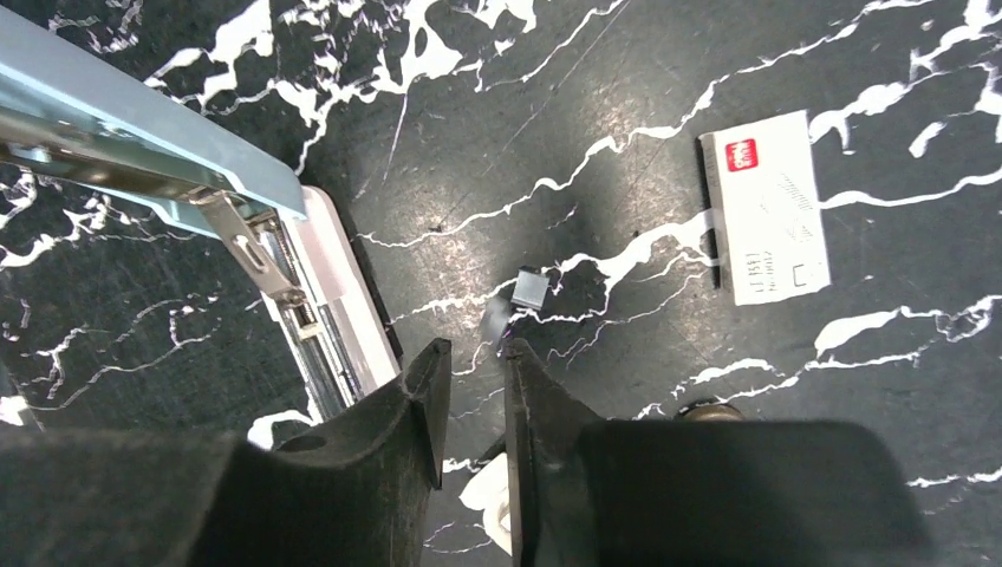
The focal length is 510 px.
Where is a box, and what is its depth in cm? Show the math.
Position in the image: (760, 164)
Opposite edges: (752, 123), (780, 300)
Size in pixels = sqrt((780 - 752)^2 + (300 - 123)^2) = 179 px
Real size: about 5.4 cm
Depth = focal length * real size / size in pixels = 510 * 5.4 / 179 = 15.4 cm
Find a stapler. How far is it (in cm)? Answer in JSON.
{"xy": [95, 130], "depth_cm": 11.1}
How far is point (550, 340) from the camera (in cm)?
19.2
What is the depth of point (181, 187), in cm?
14.1
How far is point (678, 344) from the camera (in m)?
0.18
